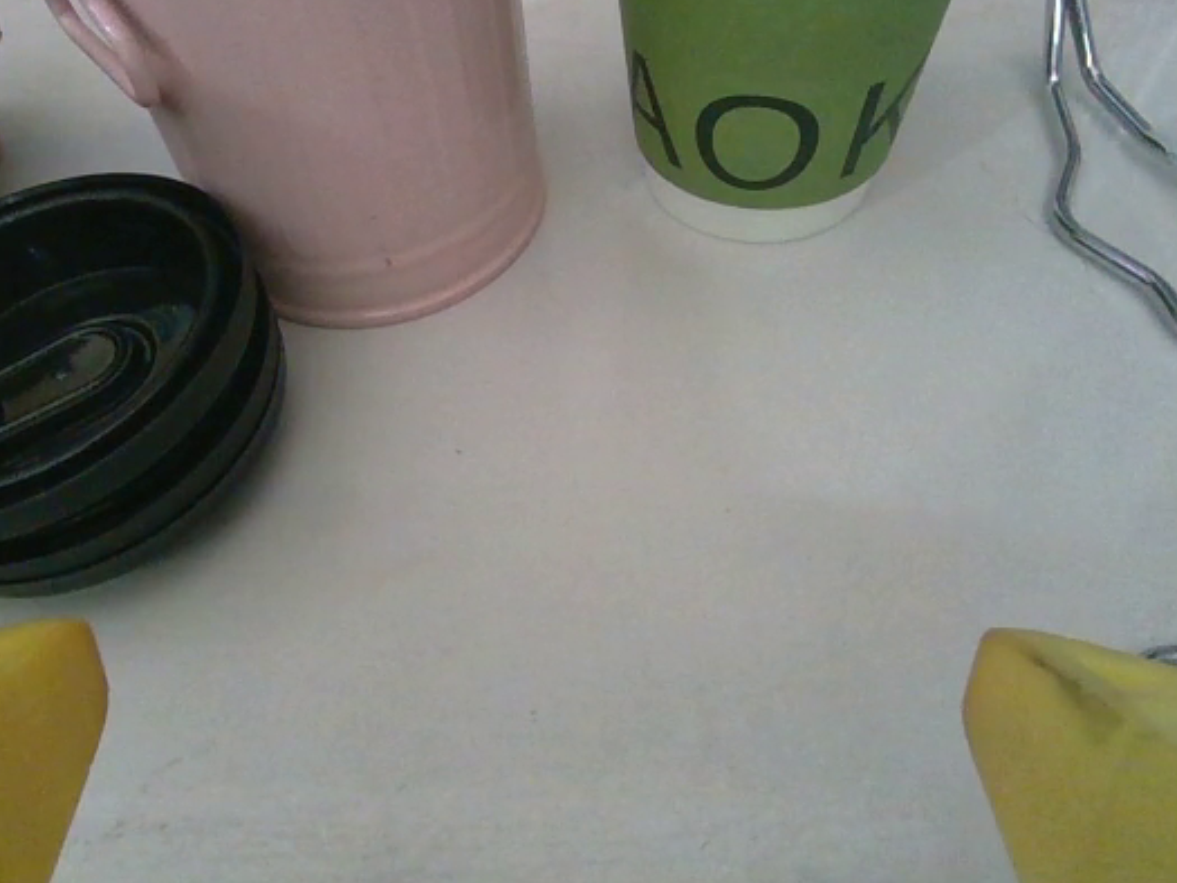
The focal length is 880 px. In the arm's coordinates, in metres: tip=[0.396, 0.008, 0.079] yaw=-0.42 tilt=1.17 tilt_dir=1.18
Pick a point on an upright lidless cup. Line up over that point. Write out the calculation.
Upright lidless cup: pixel (799, 41)
Where the gripper would land: (569, 818)
Gap right in the image ≈ 0.052 m
Gap up in the image ≈ 0.125 m
Image right, in the arm's axes = (cos(yaw), sin(yaw)) = (cos(-0.42), sin(-0.42)) = (0.913, -0.408)
Image up, in the arm's axes = (-sin(yaw), cos(yaw)) = (0.408, 0.913)
Move = gap right × image right + gap up × image up = 0.052 × (0.913, -0.408) + 0.125 × (0.408, 0.913) = (0.098, 0.093) m
Target = tip + move = (0.396, 0.008) + (0.098, 0.093) = (0.494, 0.101) m
Distance to move = √(0.098² + 0.093²) = 0.135 m
Already lined up (within 0.02 m)? 0.135 ≥ 0.02, so no
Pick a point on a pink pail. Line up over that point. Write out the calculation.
Pink pail: pixel (328, 63)
Where the gripper would land: (569, 818)
Gap right in the image ≈ -0.038 m
Gap up in the image ≈ 0.113 m
Image right, in the arm's axes = (cos(yaw), sin(yaw)) = (cos(-0.42), sin(-0.42)) = (0.913, -0.408)
Image up, in the arm's axes = (-sin(yaw), cos(yaw)) = (0.408, 0.913)
Move = gap right × image right + gap up × image up = -0.038 × (0.913, -0.408) + 0.113 × (0.408, 0.913) = (0.011, 0.119) m
Target = tip + move = (0.396, 0.008) + (0.011, 0.119) = (0.407, 0.127) m
Distance to move = √(0.011² + 0.119²) = 0.120 m
Already lined up (within 0.02 m)? 0.120 ≥ 0.02, so no
